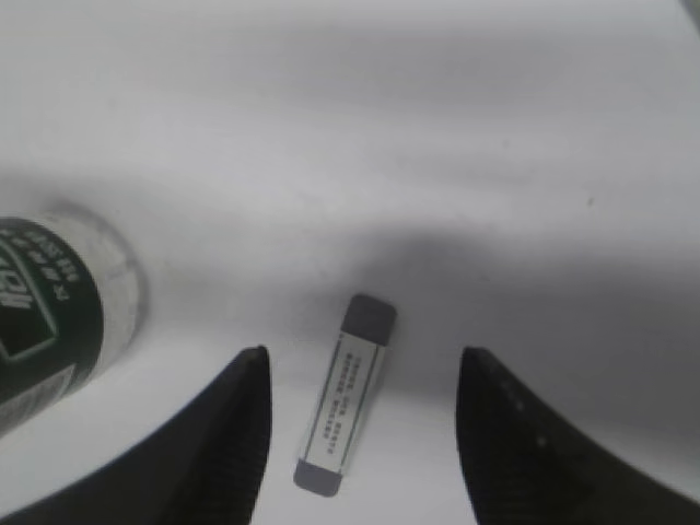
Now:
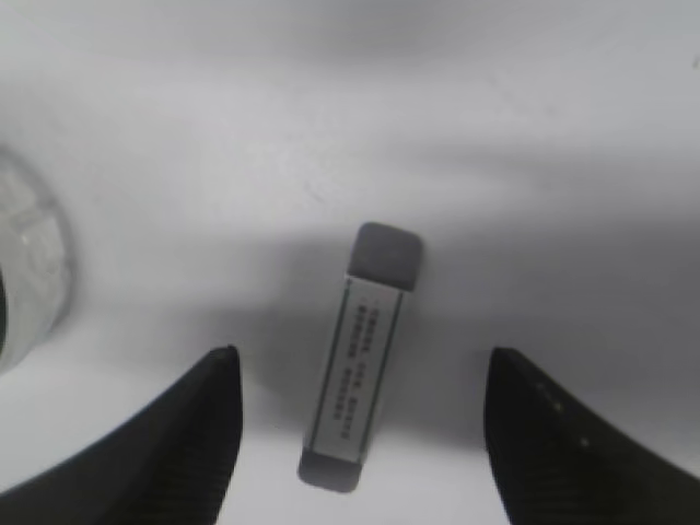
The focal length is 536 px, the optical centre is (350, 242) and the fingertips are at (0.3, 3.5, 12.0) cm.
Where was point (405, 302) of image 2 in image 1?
[380, 353]
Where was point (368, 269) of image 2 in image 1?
[355, 328]
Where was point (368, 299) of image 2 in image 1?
[354, 349]
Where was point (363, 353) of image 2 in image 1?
[348, 389]
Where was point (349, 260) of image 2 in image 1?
[342, 320]
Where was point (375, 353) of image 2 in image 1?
[357, 390]
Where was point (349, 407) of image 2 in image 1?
[335, 429]
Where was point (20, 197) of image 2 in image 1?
[115, 256]
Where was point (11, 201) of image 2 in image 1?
[110, 259]
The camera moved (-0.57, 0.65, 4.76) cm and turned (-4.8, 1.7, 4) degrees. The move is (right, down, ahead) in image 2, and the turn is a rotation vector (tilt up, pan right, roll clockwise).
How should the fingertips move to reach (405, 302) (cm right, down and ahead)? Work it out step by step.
Same point in image 1: (380, 353)
Lens distortion: small
With the camera's turn undone = (380, 353) rotated by (4.8, -1.7, -4) degrees = (370, 305)
Shift in x = 370 - 405 = -35 px
Pixels from centre = 370 - 350 = 20 px
Depth = (focal length * move right - pixels from centre * move ahead) / shift = (536 * (-0.57) - 20 * 4.76) / (-35) = (-305.52 - 95.2) / (-35) = -400.72 / (-35) = 11.4 cm
Right of the camera = (x - centre x) * depth / focal length = (405 - 350) * 11.4 / 536 = 1.2 cm
Down from the camera = (y - centre y) * depth / focal length = (302 - 242) * 11.4 / 536 = 1.3 cm
Offset = (right, down, depth) - fingertips = (1.2, 1.3, 11.4) - (0.3, 3.5, 12.0) = (0.9, -2.2, -0.6) cm
Between the fingers? no
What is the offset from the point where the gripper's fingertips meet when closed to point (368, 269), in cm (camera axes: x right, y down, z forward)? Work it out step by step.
Same point in image 1: (355, 328)
Lens distortion: small
With the camera's turn undone = (355, 328) rotated by (4.8, -1.7, -4) degrees = (343, 282)
Shift in x = 343 - 368 = -25 px
Pixels from centre = 343 - 350 = -7 px
Depth = (focal length * move right - pixels from centre * move ahead) / shift = (536 * (-0.57) - (-7) * 4.76) / (-25) = (-305.52 - (-33.32)) / (-25) = -272.2 / (-25) = 10.9 cm
Right of the camera = (x - centre x) * depth / focal length = (368 - 350) * 10.9 / 536 = 0.4 cm
Down from the camera = (y - centre y) * depth / focal length = (269 - 242) * 10.9 / 536 = 0.5 cm
Offset = (right, down, depth) - fingertips = (0.4, 0.5, 10.9) - (0.3, 3.5, 12.0) = (0.1, -3.0, -1.1) cm
Between the fingers? no
